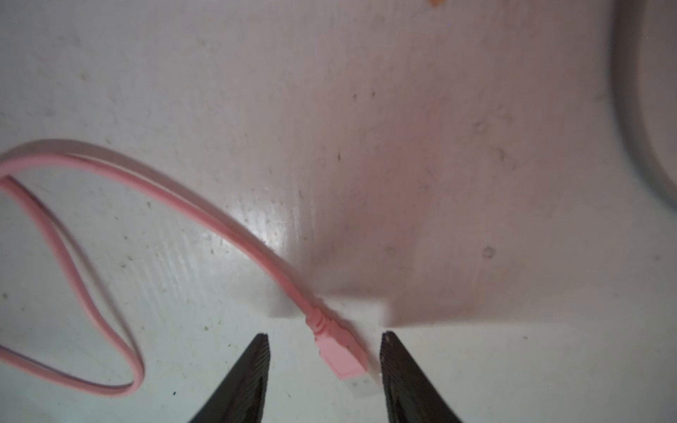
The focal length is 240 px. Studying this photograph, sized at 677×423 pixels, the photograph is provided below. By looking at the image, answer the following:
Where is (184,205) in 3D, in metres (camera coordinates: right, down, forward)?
(-0.052, -0.002, 0.089)

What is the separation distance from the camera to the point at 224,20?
2.55 inches

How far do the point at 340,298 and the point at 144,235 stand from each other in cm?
8.3

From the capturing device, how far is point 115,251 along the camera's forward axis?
10.1 cm

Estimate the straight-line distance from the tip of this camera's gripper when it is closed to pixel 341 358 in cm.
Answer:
1.7

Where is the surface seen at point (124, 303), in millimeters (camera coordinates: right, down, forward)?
(-95, 41, 113)

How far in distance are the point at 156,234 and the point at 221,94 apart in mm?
60

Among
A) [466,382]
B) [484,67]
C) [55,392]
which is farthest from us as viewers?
[55,392]

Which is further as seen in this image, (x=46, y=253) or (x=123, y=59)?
(x=46, y=253)

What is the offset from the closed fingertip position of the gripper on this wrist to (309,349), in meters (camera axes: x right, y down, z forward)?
(-0.006, 0.012, 0.019)

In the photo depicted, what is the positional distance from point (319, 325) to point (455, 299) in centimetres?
5.6

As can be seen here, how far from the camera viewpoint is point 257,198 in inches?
3.35

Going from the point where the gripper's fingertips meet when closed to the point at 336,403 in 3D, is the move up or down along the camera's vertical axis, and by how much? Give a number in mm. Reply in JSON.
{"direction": "down", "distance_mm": 47}

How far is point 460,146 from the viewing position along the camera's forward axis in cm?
7.2

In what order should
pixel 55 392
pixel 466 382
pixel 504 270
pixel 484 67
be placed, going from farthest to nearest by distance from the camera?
pixel 55 392, pixel 466 382, pixel 504 270, pixel 484 67

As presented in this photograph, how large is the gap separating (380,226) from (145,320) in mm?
121

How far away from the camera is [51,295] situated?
11.6 cm

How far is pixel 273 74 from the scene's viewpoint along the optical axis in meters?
0.069

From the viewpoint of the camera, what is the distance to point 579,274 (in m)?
0.085

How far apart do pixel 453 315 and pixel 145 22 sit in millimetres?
140

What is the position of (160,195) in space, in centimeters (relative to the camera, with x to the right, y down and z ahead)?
(-6.1, -0.5, 8.8)

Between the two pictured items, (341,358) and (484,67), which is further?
(341,358)

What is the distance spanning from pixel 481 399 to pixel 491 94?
13.1 cm

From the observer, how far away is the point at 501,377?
108 mm

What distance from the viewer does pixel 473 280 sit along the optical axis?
0.295 ft

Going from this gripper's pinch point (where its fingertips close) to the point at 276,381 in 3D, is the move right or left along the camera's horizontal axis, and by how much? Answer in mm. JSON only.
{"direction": "left", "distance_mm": 24}

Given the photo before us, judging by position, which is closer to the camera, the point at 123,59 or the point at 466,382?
the point at 123,59
